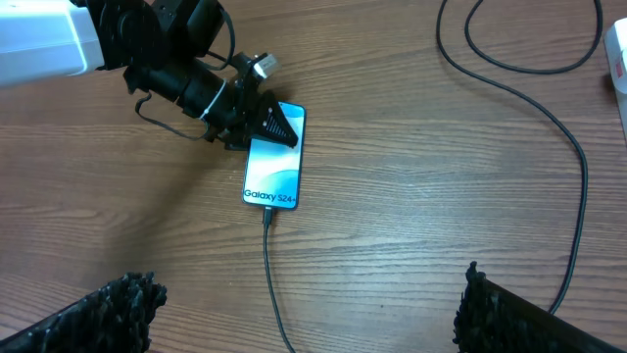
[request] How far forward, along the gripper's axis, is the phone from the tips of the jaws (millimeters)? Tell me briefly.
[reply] Close to 341 mm.
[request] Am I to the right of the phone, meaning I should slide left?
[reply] Yes
